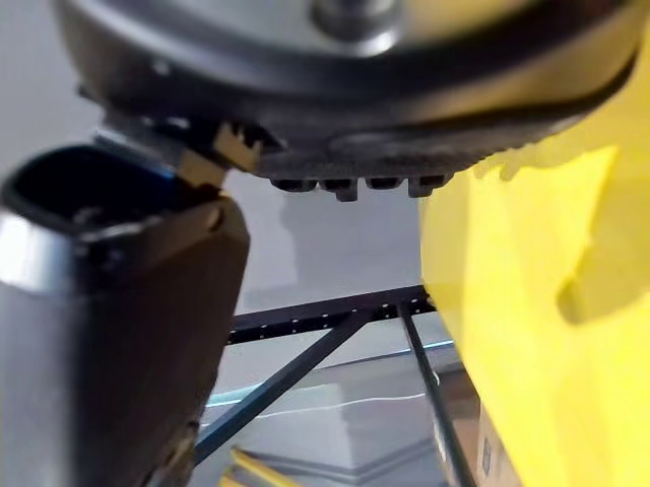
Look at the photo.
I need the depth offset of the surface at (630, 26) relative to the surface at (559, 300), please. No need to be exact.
Approximately -5 inches.
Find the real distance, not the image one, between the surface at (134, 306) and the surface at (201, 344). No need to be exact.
Looks like 1 inch.
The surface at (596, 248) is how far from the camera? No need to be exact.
Looks like 6 inches.
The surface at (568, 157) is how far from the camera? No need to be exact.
I'd estimate 6 inches.
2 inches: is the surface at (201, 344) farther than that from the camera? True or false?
true
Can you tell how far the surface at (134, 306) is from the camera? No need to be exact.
About 2 inches.
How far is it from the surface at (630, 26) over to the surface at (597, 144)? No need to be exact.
Roughly 5 inches in a straight line.
